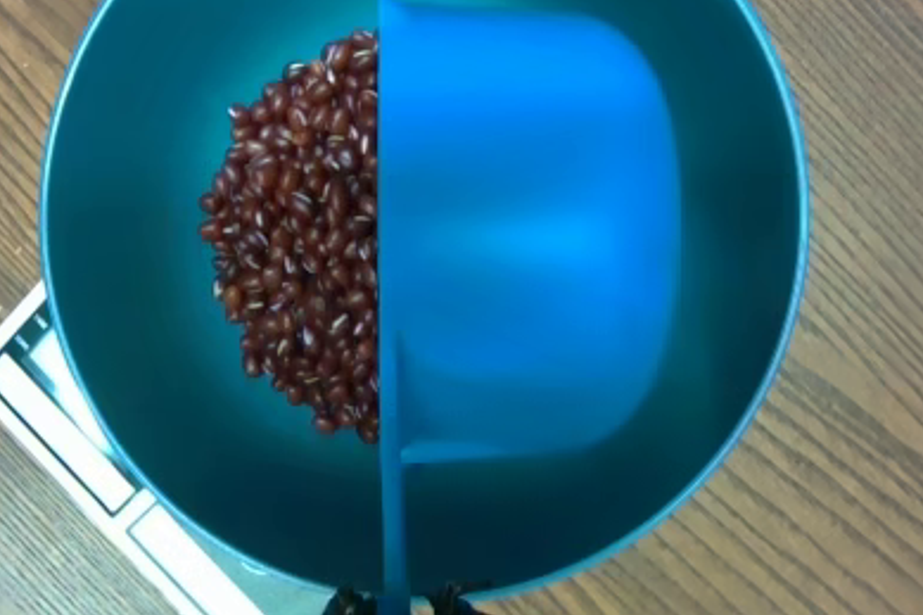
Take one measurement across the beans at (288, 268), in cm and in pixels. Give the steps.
Physical size ~ 9.7 cm
Edge pixels: (287, 68), (290, 402)
Apparent size = sqrt((290 - 287)**2 + (402 - 68)**2) = 334 px
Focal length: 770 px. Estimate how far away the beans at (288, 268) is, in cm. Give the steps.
Distance from the camera = focal length * physical size / apparent size = 770 * 9.7 / 334 = 22.4 cm
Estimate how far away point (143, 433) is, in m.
0.183
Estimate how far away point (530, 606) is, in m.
0.278
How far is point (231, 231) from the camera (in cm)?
22.1
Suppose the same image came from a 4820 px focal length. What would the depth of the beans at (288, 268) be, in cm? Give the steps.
Distance from the camera = focal length * physical size / apparent size = 4820 * 9.7 / 334 = 140.0 cm
